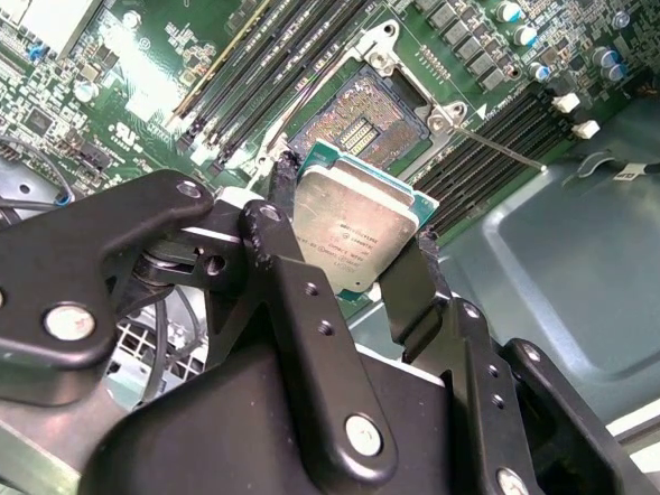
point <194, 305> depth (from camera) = 0.32 meters.
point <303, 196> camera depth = 0.14 meters.
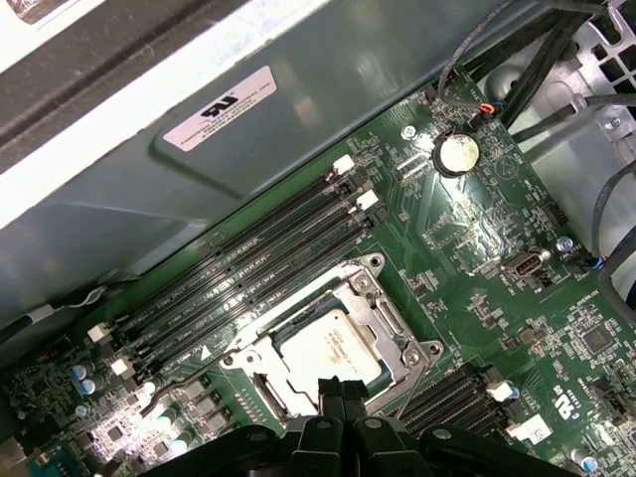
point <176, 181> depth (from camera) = 0.12 meters.
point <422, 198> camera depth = 0.21 meters.
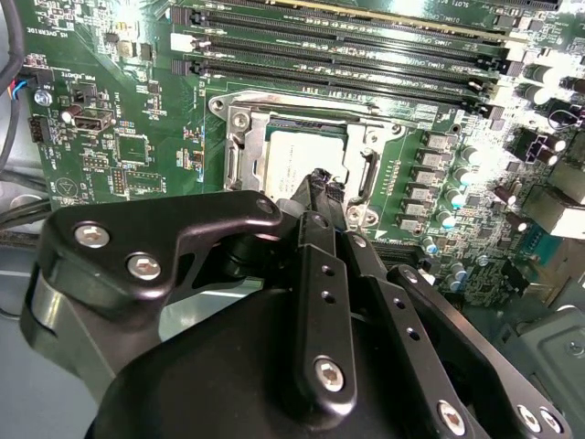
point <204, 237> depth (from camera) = 0.09 meters.
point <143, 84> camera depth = 0.18 meters.
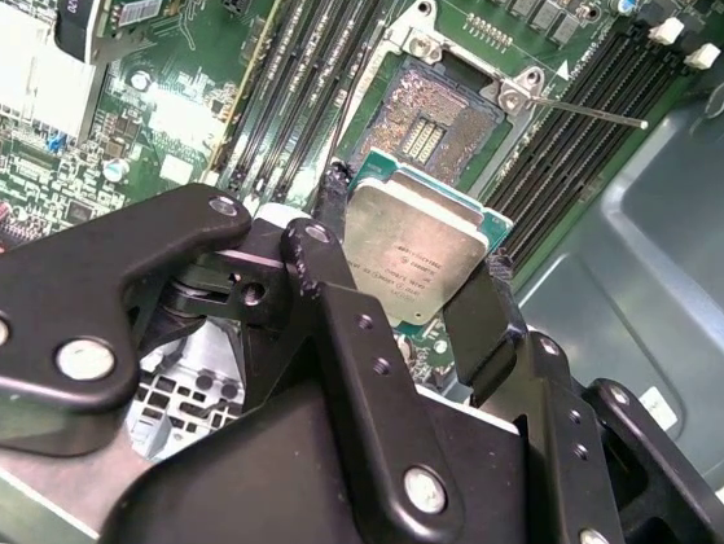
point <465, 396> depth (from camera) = 0.29 meters.
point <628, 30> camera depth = 0.20 meters.
